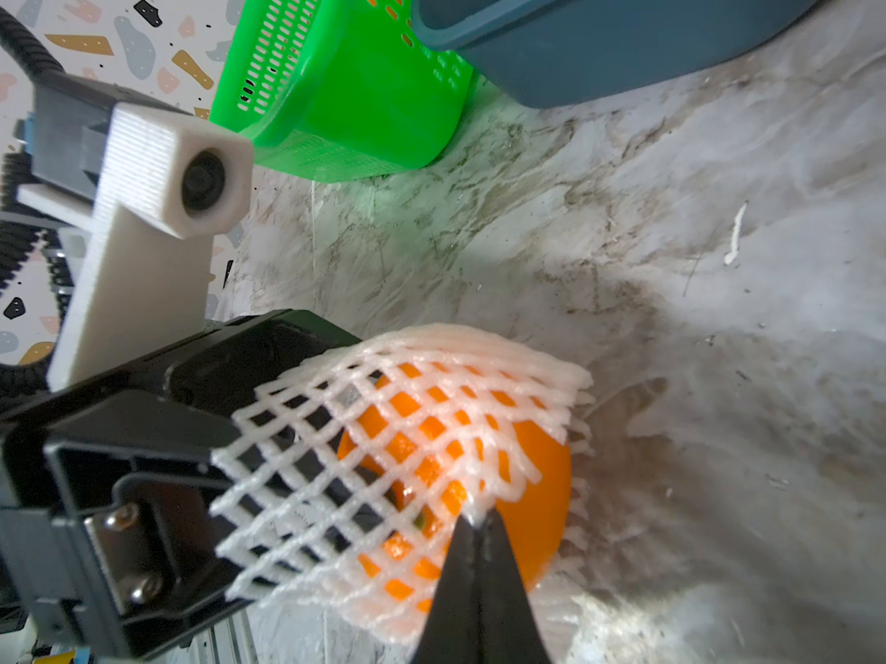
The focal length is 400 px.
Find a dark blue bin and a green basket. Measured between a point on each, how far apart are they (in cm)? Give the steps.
Dark blue bin: at (576, 28), depth ≈ 13.5 cm
Green basket: at (339, 95), depth ≈ 18.4 cm
Difference across the image ≈ 9.8 cm
Depth difference = 18.4 − 13.5 = 4.9 cm
Total distance = √(difference across the image² + depth difference²) = √(9.8² + 4.9²) = 11.0 cm
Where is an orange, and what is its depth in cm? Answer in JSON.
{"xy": [537, 514], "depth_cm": 10.0}
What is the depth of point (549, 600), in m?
0.137
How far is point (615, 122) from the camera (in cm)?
16.7
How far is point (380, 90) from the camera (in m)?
0.196
